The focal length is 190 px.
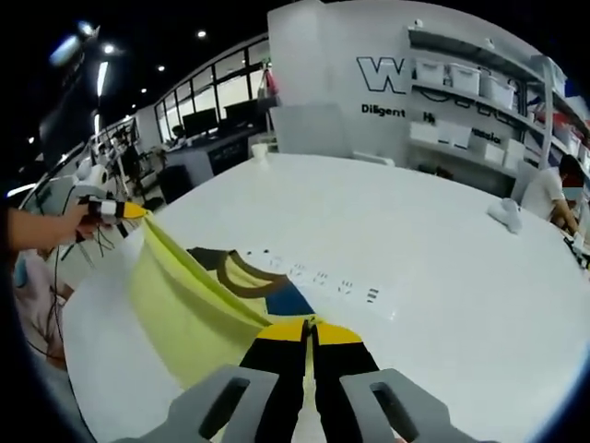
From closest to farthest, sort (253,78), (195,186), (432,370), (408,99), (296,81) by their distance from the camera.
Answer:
(432,370) → (408,99) → (296,81) → (195,186) → (253,78)

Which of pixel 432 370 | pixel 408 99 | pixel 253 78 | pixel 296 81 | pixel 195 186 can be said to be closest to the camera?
pixel 432 370

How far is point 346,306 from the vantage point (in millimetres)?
252

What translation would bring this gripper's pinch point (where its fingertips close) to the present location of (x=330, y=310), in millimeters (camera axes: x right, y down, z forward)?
(22, 53, 122)

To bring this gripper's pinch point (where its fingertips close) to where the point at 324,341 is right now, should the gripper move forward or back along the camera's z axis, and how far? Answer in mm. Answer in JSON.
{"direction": "back", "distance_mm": 47}

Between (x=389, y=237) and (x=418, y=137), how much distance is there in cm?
153.6

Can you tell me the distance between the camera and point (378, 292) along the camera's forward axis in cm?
26.4

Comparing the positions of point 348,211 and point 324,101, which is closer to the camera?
point 348,211

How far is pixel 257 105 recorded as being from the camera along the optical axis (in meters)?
1.994

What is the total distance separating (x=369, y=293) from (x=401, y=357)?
108 mm

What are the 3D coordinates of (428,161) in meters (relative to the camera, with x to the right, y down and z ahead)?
(1.390, -0.794, 1.797)

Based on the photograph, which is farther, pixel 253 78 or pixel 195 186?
pixel 253 78

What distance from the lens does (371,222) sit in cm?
40.1

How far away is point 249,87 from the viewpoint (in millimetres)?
2773

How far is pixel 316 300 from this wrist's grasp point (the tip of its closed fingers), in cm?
14.4

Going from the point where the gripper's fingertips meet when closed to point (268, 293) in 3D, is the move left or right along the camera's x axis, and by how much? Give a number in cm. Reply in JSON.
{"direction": "left", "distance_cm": 6.6}

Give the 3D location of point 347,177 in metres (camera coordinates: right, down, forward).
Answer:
(0.132, -0.170, 0.599)

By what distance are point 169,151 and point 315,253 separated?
9.155 ft

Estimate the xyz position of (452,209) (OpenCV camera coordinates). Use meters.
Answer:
(0.402, -0.060, 0.423)

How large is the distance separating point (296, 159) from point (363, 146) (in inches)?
67.73

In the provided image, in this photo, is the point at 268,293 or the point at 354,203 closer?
the point at 268,293

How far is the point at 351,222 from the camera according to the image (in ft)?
1.327

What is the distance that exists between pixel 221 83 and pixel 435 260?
4.538 m

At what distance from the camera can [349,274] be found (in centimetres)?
29.7

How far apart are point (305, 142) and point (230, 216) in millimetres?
708

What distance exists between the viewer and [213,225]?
439 millimetres

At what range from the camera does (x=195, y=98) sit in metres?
3.375
